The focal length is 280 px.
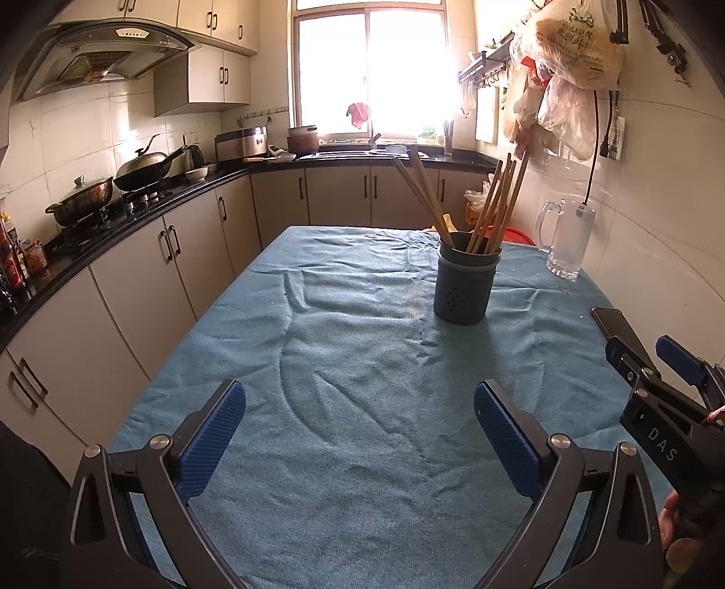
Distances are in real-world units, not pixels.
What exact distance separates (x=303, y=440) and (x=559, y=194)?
101.0cm

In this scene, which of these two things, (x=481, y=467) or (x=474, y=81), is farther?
(x=474, y=81)

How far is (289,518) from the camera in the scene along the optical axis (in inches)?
6.32

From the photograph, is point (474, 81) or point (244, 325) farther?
point (474, 81)

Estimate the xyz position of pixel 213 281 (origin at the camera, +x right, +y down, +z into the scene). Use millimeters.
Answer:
(-744, -104, 1266)

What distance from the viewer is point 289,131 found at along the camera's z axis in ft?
5.293

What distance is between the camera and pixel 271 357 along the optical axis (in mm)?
305

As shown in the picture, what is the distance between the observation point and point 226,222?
1317 millimetres

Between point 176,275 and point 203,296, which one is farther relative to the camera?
point 203,296

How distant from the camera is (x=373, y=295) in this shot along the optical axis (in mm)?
410

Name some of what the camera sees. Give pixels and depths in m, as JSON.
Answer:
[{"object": "dark perforated utensil holder", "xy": [466, 283], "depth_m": 0.319}, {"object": "blue tablecloth", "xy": [354, 363], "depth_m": 0.302}]

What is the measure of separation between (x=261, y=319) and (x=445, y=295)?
0.247 m

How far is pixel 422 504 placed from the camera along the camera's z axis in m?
0.172

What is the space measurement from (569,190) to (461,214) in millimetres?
818

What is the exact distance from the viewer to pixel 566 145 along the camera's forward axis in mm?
512

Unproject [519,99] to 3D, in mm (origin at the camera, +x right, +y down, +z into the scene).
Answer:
(591, -755, 704)

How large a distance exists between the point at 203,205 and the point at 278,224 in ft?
1.956

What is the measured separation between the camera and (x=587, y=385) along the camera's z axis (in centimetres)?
24.9
